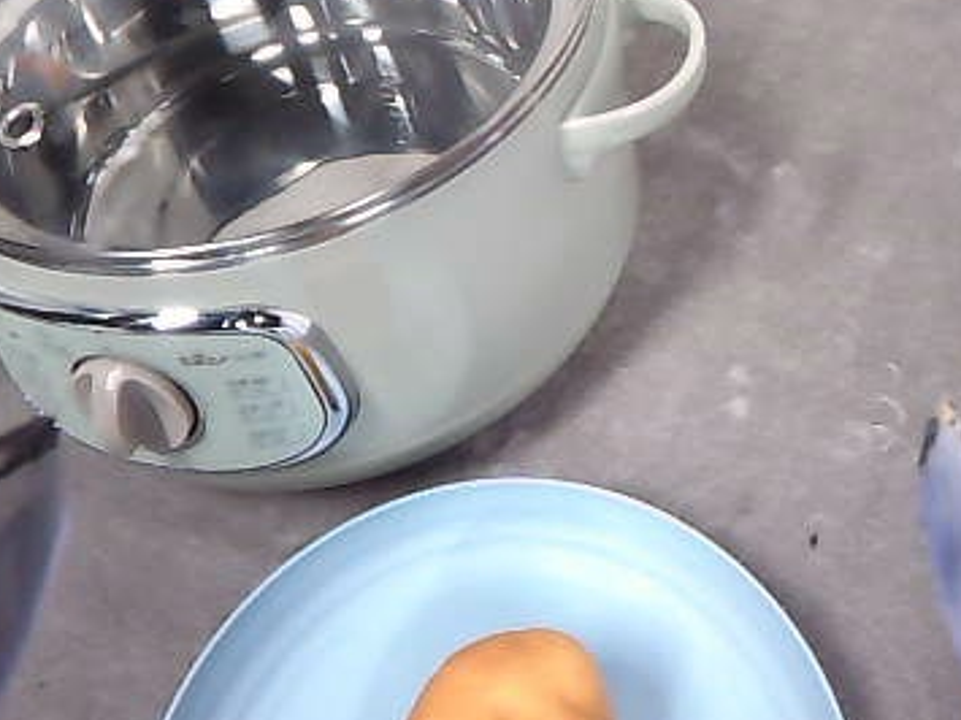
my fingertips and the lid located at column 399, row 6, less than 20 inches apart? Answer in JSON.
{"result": true}
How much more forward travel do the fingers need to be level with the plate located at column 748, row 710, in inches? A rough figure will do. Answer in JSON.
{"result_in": 6}
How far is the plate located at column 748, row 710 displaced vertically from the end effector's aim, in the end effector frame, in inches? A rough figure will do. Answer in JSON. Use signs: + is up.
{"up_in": -7}
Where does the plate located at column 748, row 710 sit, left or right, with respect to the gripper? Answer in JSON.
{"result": "right"}
